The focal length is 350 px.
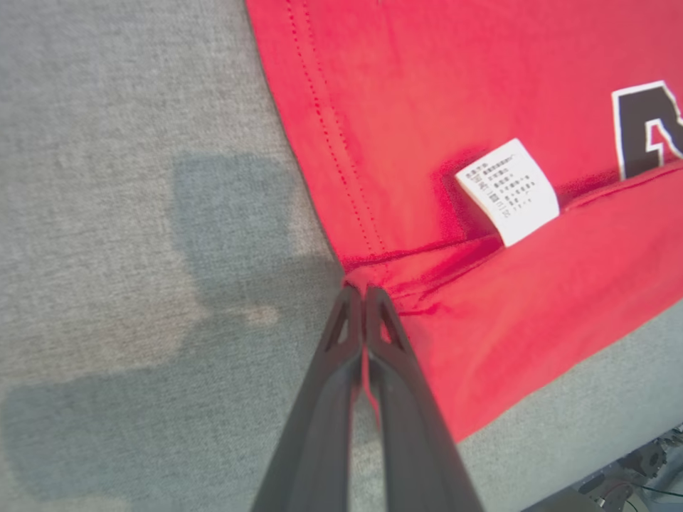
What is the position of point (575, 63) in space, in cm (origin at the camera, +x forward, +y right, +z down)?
(13.7, 9.7, -8.0)

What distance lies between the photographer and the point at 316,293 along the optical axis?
0.129m

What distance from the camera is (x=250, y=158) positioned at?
0.119 meters

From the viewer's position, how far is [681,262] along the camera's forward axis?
0.524ft

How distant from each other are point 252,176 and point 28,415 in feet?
0.347

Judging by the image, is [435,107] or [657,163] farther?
[657,163]

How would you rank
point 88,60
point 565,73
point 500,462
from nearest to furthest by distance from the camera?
point 88,60 → point 565,73 → point 500,462

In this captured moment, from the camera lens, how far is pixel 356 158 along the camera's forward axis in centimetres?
12.1

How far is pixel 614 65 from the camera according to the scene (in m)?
0.142

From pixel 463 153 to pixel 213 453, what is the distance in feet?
0.478

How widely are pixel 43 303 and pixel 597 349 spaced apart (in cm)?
23.4

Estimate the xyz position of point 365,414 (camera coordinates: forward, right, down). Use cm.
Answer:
(13.9, 1.0, 6.5)

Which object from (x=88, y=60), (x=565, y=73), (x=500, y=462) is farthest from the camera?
(x=500, y=462)

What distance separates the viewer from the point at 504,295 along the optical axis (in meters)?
0.138

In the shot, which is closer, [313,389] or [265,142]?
[313,389]

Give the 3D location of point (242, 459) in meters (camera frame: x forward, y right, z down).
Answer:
(0.131, -0.038, 0.077)

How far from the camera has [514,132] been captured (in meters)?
0.134

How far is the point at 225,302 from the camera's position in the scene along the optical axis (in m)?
0.122

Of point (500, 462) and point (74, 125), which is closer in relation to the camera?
point (74, 125)

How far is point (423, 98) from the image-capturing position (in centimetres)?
12.5

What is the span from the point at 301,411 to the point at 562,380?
0.534 feet

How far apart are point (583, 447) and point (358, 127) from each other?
0.223m

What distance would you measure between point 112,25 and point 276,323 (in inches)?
4.10
